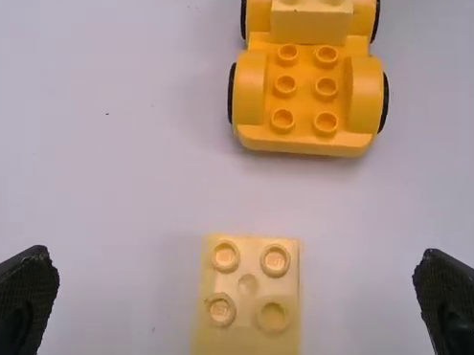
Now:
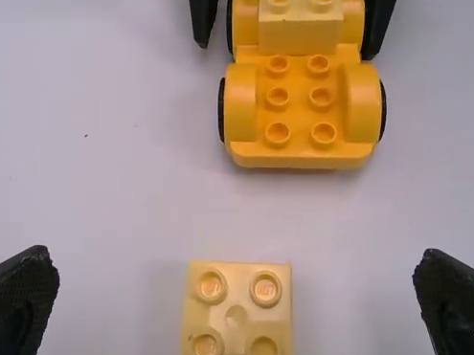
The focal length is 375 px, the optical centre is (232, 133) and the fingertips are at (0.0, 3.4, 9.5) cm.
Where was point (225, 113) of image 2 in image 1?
[234, 97]
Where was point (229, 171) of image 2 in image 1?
[236, 153]
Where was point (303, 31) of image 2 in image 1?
[313, 21]
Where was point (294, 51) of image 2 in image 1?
[304, 40]
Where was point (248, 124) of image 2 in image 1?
[255, 109]
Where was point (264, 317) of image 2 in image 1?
[274, 285]
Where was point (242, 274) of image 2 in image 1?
[254, 246]
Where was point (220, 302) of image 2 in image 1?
[233, 271]
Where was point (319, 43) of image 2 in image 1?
[328, 34]
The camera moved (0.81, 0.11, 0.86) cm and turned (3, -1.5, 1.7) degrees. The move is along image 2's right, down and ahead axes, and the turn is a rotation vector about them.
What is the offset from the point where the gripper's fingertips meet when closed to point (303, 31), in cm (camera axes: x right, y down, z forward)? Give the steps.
In image 1: (313, 21)
Lens distortion: small
Without the rotation = (313, 21) rotated by (-3, 1.5, -1.7) degrees = (319, 39)
Parallax in x = 319 - 303 = 16 px
Pixels from centre = 319 - 232 = 87 px
Depth = (focal length * move right - pixels from centre * move ahead) / parallax = (375 * 0.81 - 87 * 0.86) / 16 = (303.75 - 74.82) / 16 = 228.93 / 16 = 14.3 cm
Right of the camera = (x - centre x) * depth / focal length = (303 - 232) * 14.3 / 375 = 2.7 cm
Down from the camera = (y - centre y) * depth / focal length = (31 - 133) * 14.3 / 375 = -3.9 cm
Offset = (right, down, depth) - fingertips = (2.7, -3.9, 14.3) - (0.0, 3.4, 9.5) = (2.7, -7.3, 4.8) cm
Between the fingers? no
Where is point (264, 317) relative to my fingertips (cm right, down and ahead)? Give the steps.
In image 1: (274, 285)
Lens distortion: small
Without the rotation = (274, 285) rotated by (-3, 1.5, -1.7) degrees = (290, 307)
Parallax in x = 290 - 264 = 26 px
Pixels from centre = 290 - 232 = 58 px
Depth = (focal length * move right - pixels from centre * move ahead) / parallax = (375 * 0.81 - 58 * 0.86) / 26 = (303.75 - 49.88) / 26 = 253.87 / 26 = 9.8 cm
Right of the camera = (x - centre x) * depth / focal length = (264 - 232) * 9.8 / 375 = 0.8 cm
Down from the camera = (y - centre y) * depth / focal length = (317 - 133) * 9.8 / 375 = 4.8 cm
Offset = (right, down, depth) - fingertips = (0.8, 4.8, 9.8) - (0.0, 3.4, 9.5) = (0.8, 1.4, 0.3) cm
Between the fingers? maybe
